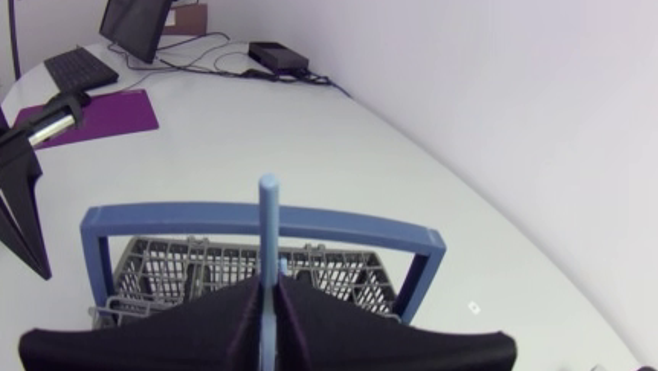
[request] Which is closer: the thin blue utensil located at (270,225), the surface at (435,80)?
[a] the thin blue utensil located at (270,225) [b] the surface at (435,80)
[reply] [a] the thin blue utensil located at (270,225)
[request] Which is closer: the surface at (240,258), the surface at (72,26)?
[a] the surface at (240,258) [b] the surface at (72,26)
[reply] [a] the surface at (240,258)
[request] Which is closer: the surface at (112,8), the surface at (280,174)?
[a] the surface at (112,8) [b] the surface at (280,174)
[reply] [b] the surface at (280,174)
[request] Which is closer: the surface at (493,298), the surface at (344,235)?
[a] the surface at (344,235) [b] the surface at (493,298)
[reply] [a] the surface at (344,235)
